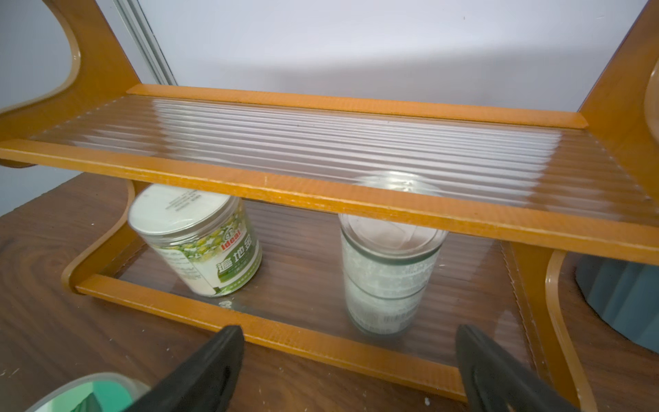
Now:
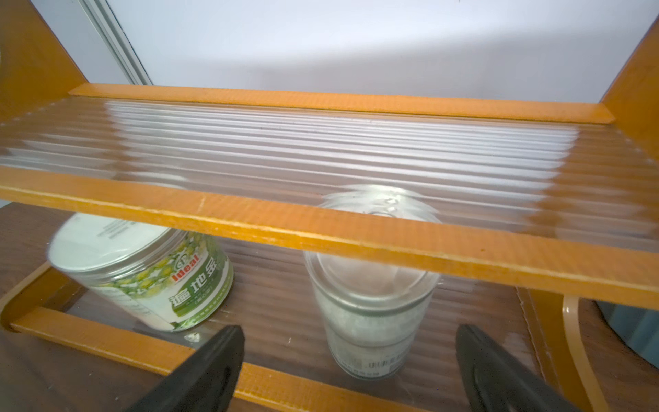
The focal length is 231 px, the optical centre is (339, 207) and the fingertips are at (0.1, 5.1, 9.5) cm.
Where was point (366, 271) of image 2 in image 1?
[388, 235]
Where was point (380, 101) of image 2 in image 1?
[395, 106]
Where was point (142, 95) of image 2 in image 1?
[192, 95]
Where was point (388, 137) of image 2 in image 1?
[403, 135]
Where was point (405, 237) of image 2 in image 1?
[420, 204]
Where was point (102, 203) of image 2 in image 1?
[190, 177]
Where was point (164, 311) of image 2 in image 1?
[211, 276]
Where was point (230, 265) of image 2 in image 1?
[260, 245]
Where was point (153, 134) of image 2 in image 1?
[207, 128]
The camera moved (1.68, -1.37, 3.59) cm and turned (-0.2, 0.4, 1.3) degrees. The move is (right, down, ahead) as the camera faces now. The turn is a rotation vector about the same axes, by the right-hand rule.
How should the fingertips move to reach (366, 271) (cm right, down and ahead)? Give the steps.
Match in image 1: (388, 235)
Lens distortion: small
Without the rotation = (388, 235) rotated by (0.2, -0.4, -1.3) degrees = (387, 233)
Disparity in y = 233 - 271 = -38 px
Pixels from centre = 233 - 207 = 26 px
Depth = (focal length × move down - pixels from centre × move ahead) / disparity = (231 × (-1.37) - 26 × 3.59) / (-38) = (-316.47 - 93.34) / (-38) = -409.81 / (-38) = 10.8 cm
Right of the camera ≈ 1.2 cm
Down from the camera ≈ 2.8 cm
From the fingertips = (right, down, depth) - fingertips = (1.2, 2.8, 10.8) - (0.1, 5.1, 9.5) = (1.1, -2.3, 1.3) cm
Between the fingers? no
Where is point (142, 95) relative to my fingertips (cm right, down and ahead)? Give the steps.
Match in image 1: (192, 95)
Lens distortion: small
Without the rotation = (192, 95) rotated by (0.2, -0.4, -1.3) degrees = (187, 97)
Disparity in x = 187 - 142 = 45 px
Pixels from centre = 187 - 339 = -152 px
Depth = (focal length × move right - pixels from centre × move ahead) / disparity = (231 × 1.68 - (-152) × 3.59) / 45 = (388.08 - (-545.68)) / 45 = 933.76 / 45 = 20.8 cm
Right of the camera ≈ -17.9 cm
Down from the camera ≈ -9.5 cm
From the fingertips = (right, down, depth) - fingertips = (-17.9, -9.5, 20.8) - (0.1, 5.1, 9.5) = (-18.0, -14.6, 11.3) cm
Between the fingers? no
